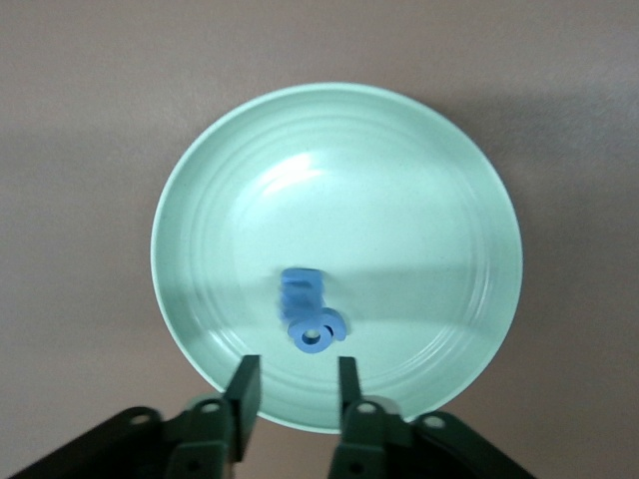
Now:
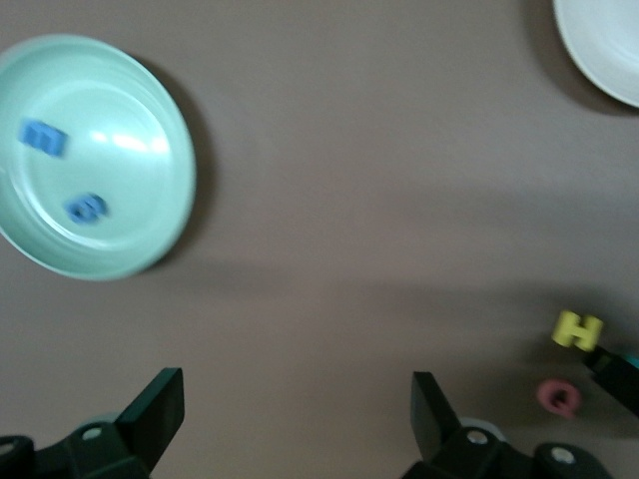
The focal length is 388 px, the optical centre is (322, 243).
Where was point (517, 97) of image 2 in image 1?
out of view
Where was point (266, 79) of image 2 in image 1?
[614, 106]
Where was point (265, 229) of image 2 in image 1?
[590, 329]
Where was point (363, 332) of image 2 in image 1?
out of view
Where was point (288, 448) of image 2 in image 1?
out of view
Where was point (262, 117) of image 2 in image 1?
[601, 167]
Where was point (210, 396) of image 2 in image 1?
out of view
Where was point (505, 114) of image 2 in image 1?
out of view
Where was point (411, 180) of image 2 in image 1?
out of view
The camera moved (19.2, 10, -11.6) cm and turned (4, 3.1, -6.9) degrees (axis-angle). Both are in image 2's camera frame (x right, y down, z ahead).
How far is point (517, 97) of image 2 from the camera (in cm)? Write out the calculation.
In image 1: out of view, so can't triangulate
Depth: about 31.4 cm
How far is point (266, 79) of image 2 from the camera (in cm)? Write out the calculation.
In image 1: (614, 106)
Lens distortion: small
Corrected for the turn = (614, 106) rotated by (-4, -3.1, 6.9) degrees = (589, 173)
Disparity in x = 589 - 266 = 323 px
Pixels from centre = 589 - 322 = 267 px
Depth = (focal length * move right - pixels from centre * move ahead) / disparity = (388 * 19.2 - 267 * (-11.6)) / 323 = (7449.6 - (-3097.2)) / 323 = 10546.8 / 323 = 32.7 cm
